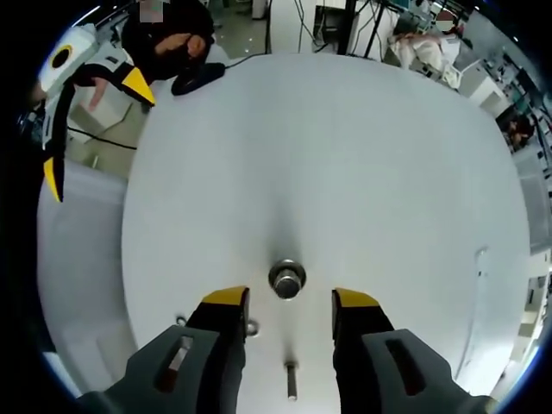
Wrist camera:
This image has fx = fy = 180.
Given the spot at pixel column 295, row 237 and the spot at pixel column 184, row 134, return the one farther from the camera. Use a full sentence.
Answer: In terms of distance to the camera, between the spot at pixel column 295, row 237 and the spot at pixel column 184, row 134 the larger belongs to the spot at pixel column 184, row 134.
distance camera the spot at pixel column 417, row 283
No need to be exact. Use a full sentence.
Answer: The spot at pixel column 417, row 283 lies at roughly 17 cm from the camera.
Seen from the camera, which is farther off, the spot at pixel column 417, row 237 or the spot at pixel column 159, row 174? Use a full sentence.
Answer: Between the spot at pixel column 417, row 237 and the spot at pixel column 159, row 174, the greater distance from the camera belongs to the spot at pixel column 159, row 174.
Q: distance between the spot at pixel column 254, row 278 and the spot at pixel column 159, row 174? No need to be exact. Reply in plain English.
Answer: Straight-line distance, the spot at pixel column 254, row 278 to the spot at pixel column 159, row 174: 19 cm.
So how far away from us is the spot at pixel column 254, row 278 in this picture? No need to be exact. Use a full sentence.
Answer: Measured from the camera, the spot at pixel column 254, row 278 is 18 cm away.
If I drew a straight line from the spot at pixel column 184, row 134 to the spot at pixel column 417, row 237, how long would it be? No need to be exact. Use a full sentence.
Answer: A straight line from the spot at pixel column 184, row 134 to the spot at pixel column 417, row 237 would be 35 cm long.
